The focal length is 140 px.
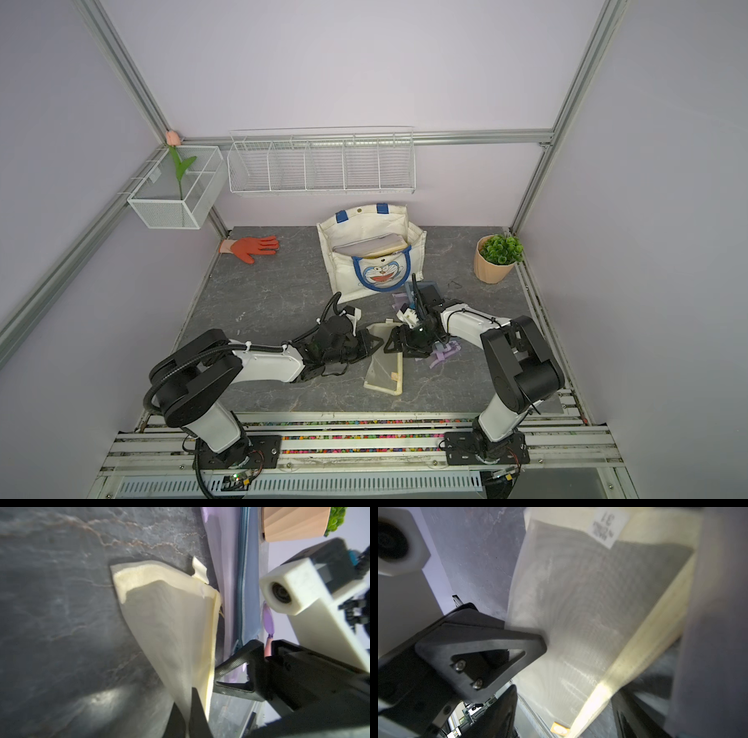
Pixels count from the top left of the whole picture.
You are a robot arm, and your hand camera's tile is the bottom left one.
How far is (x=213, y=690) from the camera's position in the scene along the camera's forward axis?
0.561 ft

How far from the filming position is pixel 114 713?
0.08 m

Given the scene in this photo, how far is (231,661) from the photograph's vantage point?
0.15 metres

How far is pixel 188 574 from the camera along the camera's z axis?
0.388 ft

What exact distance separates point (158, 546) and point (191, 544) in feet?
0.12

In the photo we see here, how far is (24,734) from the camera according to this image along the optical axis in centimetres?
5.1

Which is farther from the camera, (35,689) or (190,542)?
(190,542)

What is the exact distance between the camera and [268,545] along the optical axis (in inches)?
17.67

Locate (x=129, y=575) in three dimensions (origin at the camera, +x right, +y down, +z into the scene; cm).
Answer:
(-3.2, -2.5, 7.6)

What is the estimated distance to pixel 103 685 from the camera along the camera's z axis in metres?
0.07

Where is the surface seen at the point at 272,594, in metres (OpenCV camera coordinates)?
(0.070, -0.022, 0.110)

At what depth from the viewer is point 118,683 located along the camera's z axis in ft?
0.26

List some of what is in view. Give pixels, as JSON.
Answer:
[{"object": "pencil pouch", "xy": [169, 626]}]

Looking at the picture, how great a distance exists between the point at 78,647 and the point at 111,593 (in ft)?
0.09

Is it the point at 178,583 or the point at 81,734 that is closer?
the point at 81,734

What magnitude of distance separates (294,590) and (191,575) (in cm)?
7.6

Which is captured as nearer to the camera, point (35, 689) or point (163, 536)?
point (35, 689)

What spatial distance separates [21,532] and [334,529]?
1.684ft
